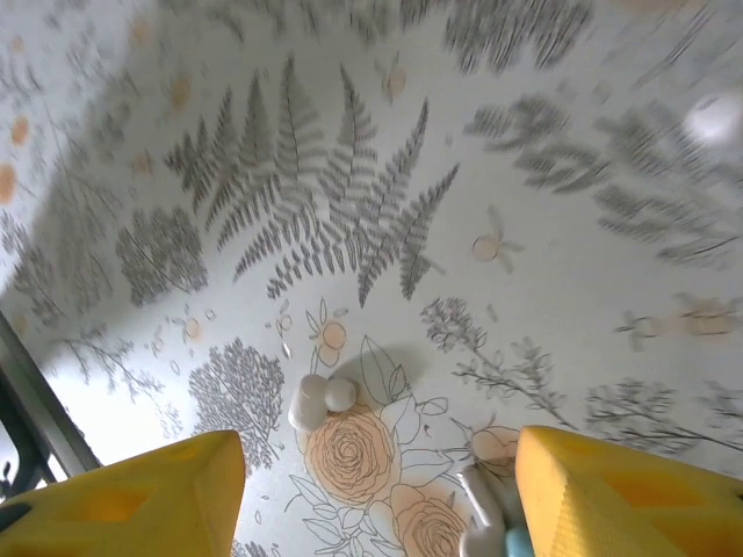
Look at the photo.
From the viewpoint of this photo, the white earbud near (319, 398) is 16.4 cm away.
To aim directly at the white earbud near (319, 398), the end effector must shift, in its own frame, down.
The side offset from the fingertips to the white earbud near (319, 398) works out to 2.1 cm left.
